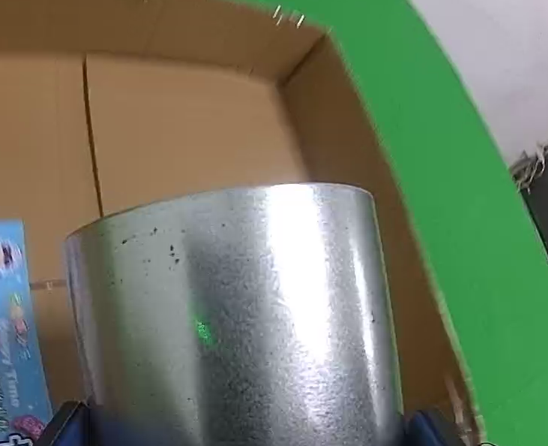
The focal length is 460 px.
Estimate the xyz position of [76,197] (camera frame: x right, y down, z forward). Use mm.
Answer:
(-108, -16, 237)

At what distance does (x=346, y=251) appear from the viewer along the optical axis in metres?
0.095

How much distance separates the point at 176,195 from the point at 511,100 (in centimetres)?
164.3

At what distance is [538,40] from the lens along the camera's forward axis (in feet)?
3.980

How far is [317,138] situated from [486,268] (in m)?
0.253

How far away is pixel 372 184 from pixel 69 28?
0.219 meters

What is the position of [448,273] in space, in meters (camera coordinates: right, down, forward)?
(0.165, 0.044, 0.410)

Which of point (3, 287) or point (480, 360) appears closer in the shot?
point (3, 287)

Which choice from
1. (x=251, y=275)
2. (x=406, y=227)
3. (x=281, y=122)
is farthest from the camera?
(x=281, y=122)

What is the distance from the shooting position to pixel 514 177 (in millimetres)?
2176

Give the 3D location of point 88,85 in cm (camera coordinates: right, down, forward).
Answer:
(-11.6, -9.0, 26.8)

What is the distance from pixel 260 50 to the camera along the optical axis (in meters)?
0.323

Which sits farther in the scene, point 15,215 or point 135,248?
point 15,215

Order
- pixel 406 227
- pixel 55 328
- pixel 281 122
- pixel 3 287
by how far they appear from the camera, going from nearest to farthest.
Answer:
pixel 3 287 < pixel 55 328 < pixel 406 227 < pixel 281 122

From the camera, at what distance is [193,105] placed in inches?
12.14

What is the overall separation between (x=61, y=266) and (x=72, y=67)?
136mm

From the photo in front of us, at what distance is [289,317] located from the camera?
0.085 metres

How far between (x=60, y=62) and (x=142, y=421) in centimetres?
25.7

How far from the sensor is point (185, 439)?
0.264ft

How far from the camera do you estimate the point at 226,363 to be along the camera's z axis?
0.269ft

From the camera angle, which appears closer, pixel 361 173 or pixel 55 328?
pixel 55 328

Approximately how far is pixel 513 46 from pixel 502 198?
947 millimetres

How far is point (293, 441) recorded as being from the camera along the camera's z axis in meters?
0.080
